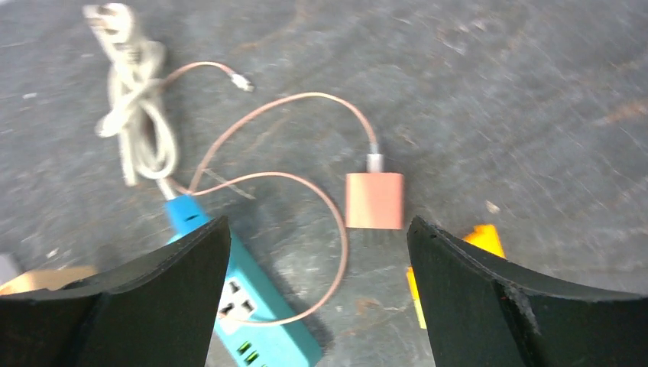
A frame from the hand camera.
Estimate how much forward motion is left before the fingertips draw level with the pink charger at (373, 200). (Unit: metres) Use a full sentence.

Along the gripper's pointing direction, the pink charger at (373, 200) lies ahead of the fingertips by 0.067m.

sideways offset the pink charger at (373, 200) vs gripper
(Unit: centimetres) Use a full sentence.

Centering the tool tip on the pink charger at (373, 200) calls for a sideways translation of 4.0cm to the right.

